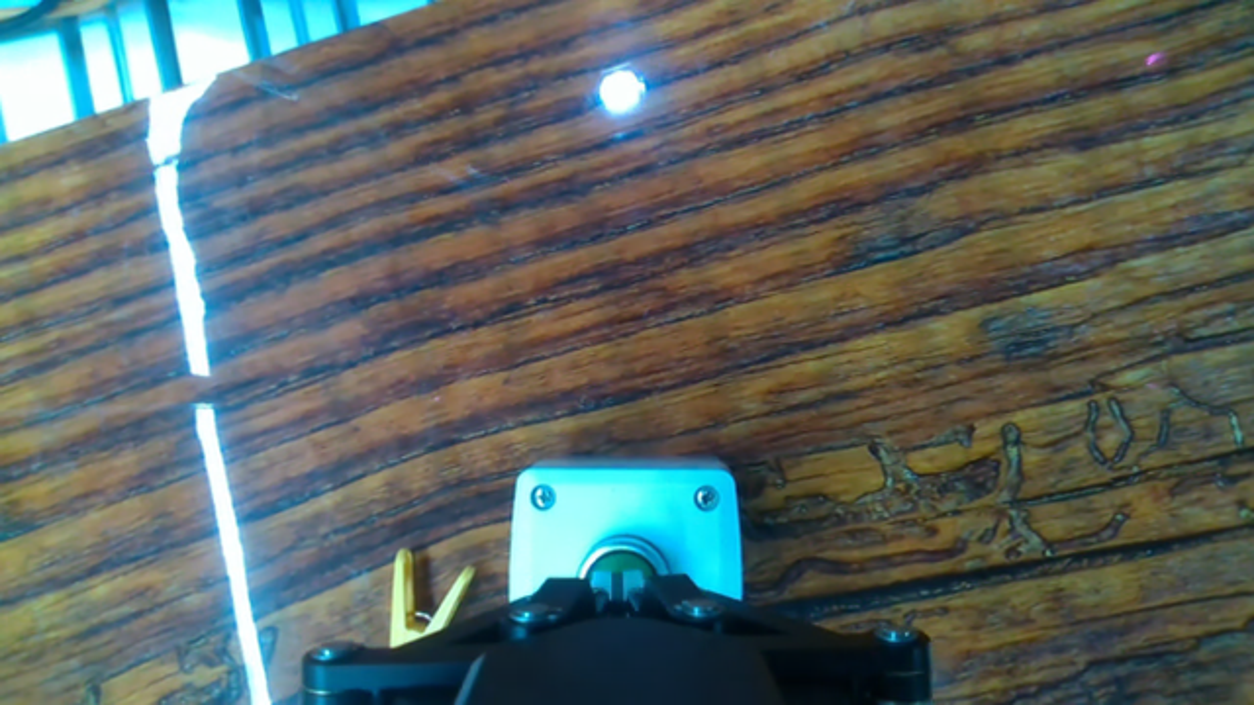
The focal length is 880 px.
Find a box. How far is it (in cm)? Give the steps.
Location: (627, 529)
Opposite edges: (509, 530), (739, 528)
Size in the image = sqrt((739 - 509)^2 + (530 - 528)^2) = 230 px
Physical size ≈ 7.3 cm
Depth = focal length * physical size / size in the image = 880 * 7.3 / 230 = 27.9 cm
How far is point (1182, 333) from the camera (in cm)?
34.8
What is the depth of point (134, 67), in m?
0.380
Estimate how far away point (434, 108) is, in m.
0.371
